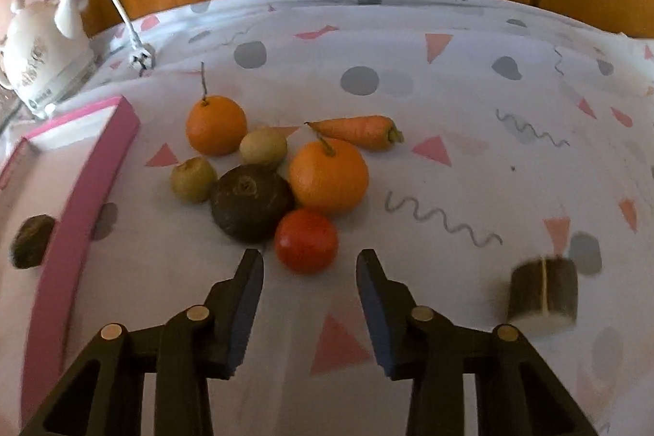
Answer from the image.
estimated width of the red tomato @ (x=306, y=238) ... 3cm.
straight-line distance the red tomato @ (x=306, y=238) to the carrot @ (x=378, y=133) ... 8cm.
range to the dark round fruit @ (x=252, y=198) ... 14cm.
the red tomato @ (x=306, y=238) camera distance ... 12cm.
